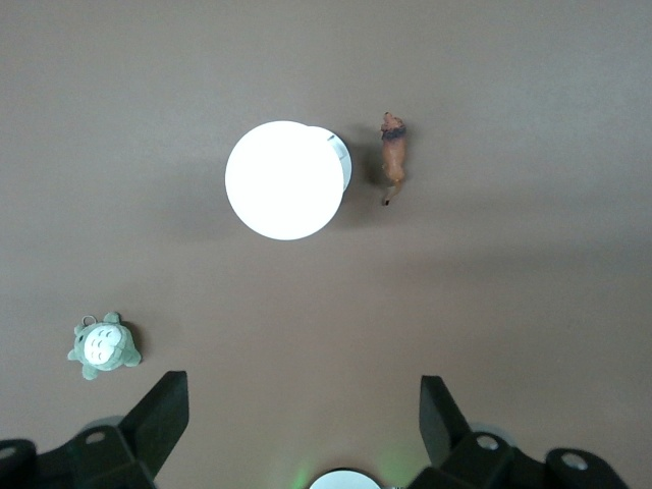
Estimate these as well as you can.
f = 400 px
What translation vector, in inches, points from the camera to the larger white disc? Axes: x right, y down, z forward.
(-1.7, -2.6, 15.2)
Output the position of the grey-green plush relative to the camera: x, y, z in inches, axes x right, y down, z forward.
(-14.0, 6.1, 24.4)
